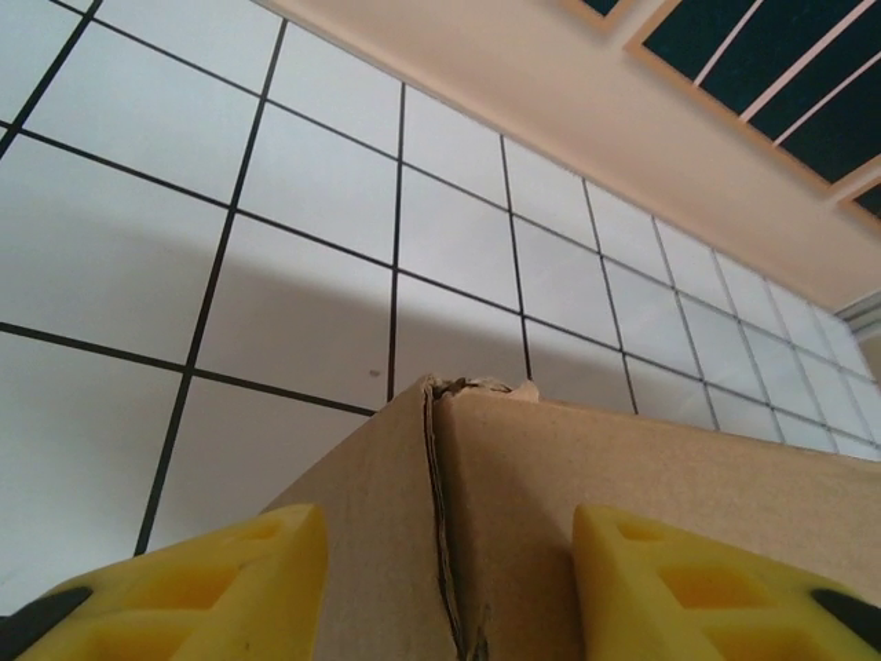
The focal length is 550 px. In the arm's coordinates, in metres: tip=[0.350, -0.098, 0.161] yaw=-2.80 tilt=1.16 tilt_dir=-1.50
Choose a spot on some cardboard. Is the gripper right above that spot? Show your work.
Cardboard: pixel (450, 496)
Going straight down, the gripper lands at: (446, 531)
Error right in the picture ≈ -0.001 m
Error up in the picture ≈ 0.005 m
Picture right, in the arm's axes = (cos(yaw), sin(yaw)) = (cos(-2.80), sin(-2.80)) = (-0.942, -0.335)
Picture up, in the arm's axes = (-sin(yaw), cos(yaw)) = (0.335, -0.942)
Move = error right × picture right + error up × picture up = -0.001 × (-0.942, -0.335) + 0.005 × (0.335, -0.942) = (0.003, -0.004) m
Goal = tip + move = (0.350, -0.098) + (0.003, -0.004) = (0.353, -0.102) m
Length of the move = √(0.003² + (-0.004)²) = 0.005 m
Lined up (within 0.02 m)? 0.005 < 0.02, so yes
